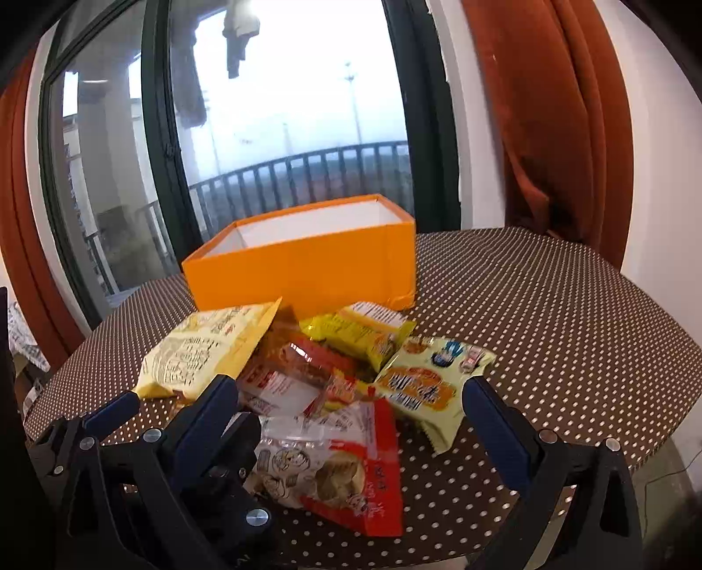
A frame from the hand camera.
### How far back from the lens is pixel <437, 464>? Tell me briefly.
About 6.6 inches from the camera.

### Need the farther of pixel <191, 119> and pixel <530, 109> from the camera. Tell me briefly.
Farther: pixel <191, 119>

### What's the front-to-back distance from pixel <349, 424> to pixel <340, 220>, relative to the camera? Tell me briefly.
Just about 13.4 inches.

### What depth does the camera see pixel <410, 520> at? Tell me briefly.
I'd estimate 5.2 inches.

